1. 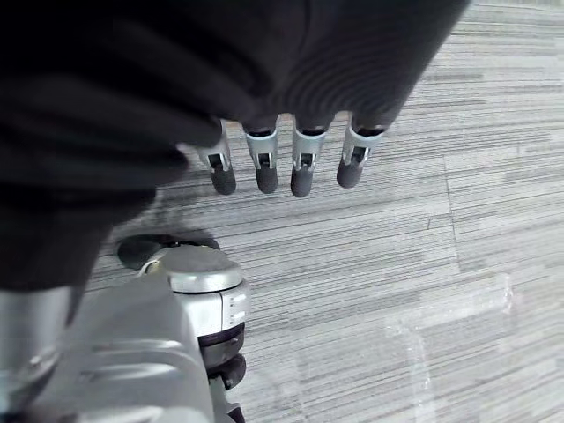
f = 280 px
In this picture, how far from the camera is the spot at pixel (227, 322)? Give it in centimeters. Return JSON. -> {"value_cm": 28.8}
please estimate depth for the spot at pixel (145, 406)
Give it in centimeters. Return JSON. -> {"value_cm": 16.5}
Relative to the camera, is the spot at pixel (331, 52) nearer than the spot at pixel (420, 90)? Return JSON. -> {"value": true}
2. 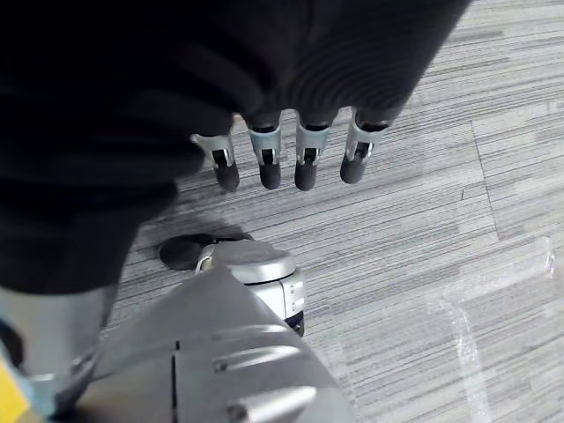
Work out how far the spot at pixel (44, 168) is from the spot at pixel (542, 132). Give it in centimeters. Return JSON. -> {"value_cm": 100.8}
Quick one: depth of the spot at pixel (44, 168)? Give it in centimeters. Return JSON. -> {"value_cm": 6.5}
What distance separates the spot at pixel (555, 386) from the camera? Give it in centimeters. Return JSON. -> {"value_cm": 70.3}
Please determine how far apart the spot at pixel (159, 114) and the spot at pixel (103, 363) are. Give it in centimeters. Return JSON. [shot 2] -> {"value_cm": 14.6}
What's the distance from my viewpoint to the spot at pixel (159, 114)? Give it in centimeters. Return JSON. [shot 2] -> {"value_cm": 5.8}
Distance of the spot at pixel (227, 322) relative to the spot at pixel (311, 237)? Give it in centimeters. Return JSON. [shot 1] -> {"value_cm": 38.5}
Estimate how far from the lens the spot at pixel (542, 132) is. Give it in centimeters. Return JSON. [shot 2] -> {"value_cm": 70.1}
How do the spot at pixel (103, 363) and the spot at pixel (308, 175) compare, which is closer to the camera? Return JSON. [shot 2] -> {"value": "spot at pixel (103, 363)"}
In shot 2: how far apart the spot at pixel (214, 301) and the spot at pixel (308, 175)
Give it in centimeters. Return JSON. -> {"value_cm": 10.8}
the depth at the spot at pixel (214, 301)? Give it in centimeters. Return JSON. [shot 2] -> {"value_cm": 19.4}
